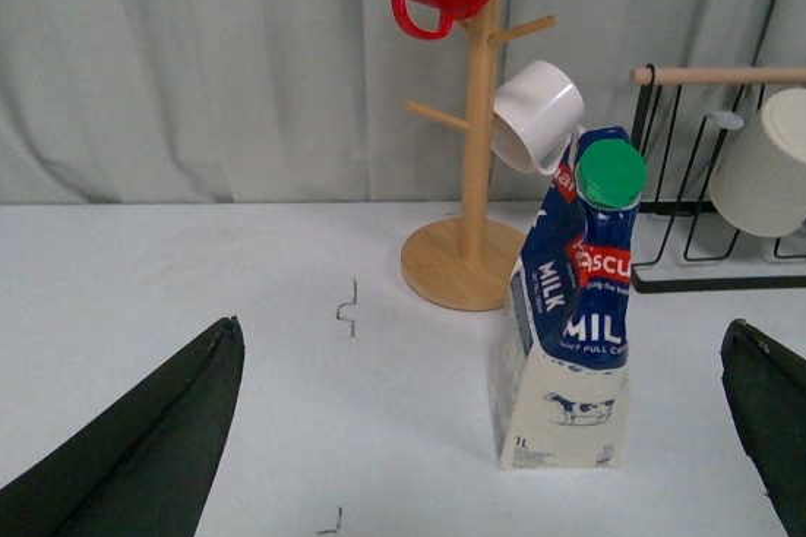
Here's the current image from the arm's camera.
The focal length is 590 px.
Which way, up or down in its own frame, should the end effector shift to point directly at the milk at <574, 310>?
Down.
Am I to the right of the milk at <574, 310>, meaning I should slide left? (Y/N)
N.
